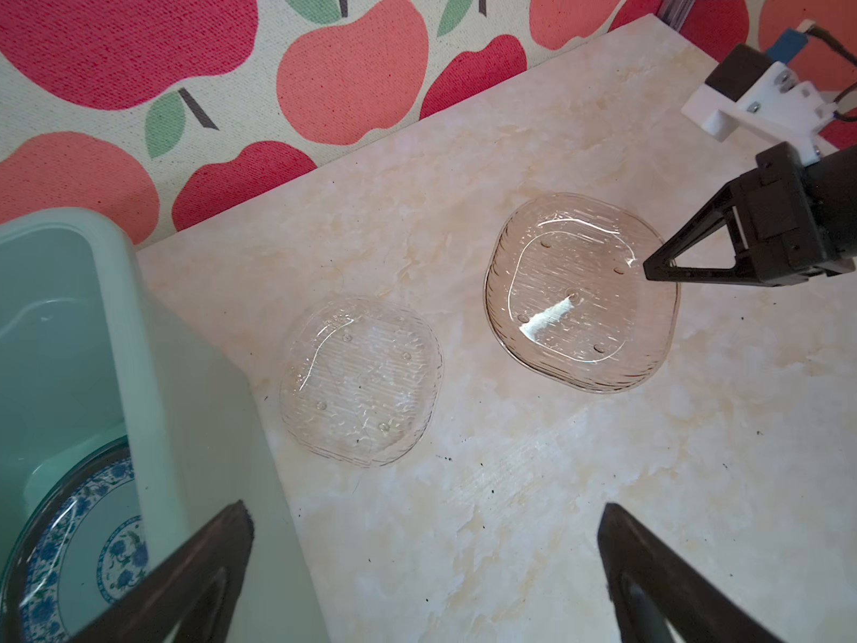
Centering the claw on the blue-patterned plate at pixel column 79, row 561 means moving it 24.9 centimeters to the left and 18.1 centimeters down.
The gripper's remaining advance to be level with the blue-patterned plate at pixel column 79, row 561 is 10.1 centimeters.
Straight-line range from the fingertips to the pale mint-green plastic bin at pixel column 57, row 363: 30.1 centimeters.
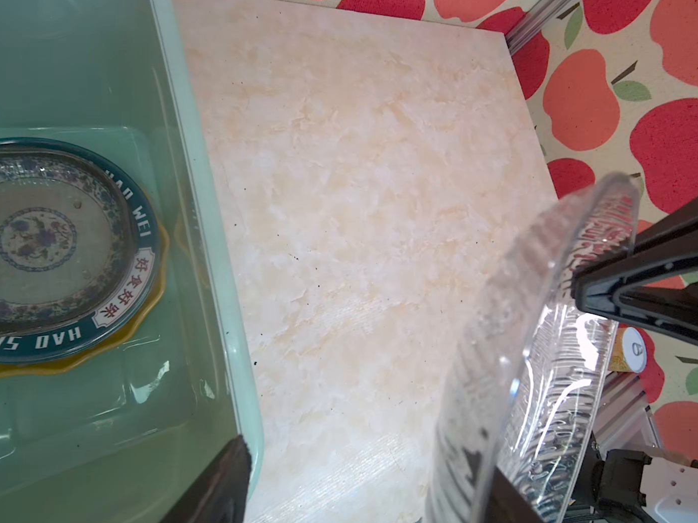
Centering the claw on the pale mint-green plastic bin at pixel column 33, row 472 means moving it 27.1 centimeters to the left and 19.2 centimeters down.
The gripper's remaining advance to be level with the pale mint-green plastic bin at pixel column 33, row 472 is 12.5 centimeters.
